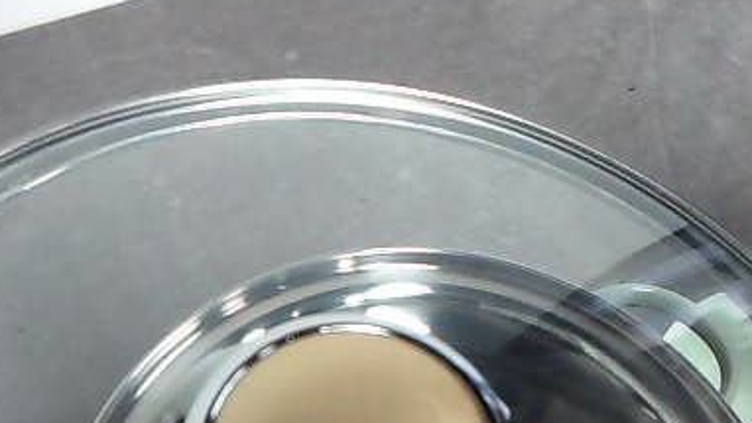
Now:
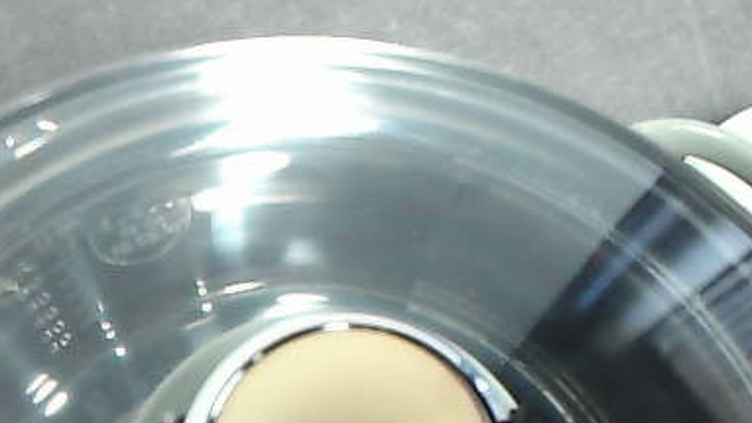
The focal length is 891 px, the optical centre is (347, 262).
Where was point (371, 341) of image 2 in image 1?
moved
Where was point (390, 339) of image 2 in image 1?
moved
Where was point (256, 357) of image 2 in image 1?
moved
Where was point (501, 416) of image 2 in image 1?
on the gripper
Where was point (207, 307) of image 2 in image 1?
hidden
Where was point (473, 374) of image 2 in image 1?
moved
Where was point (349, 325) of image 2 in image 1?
moved
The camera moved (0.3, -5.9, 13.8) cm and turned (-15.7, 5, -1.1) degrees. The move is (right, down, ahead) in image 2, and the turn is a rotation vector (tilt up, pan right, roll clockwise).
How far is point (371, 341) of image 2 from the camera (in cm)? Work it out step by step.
In image 1: it moved, so can't triangulate
Estimated depth ≈ 11.4 cm
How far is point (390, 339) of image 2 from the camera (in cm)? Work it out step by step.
In image 1: it moved, so can't triangulate
Estimated depth ≈ 11.4 cm
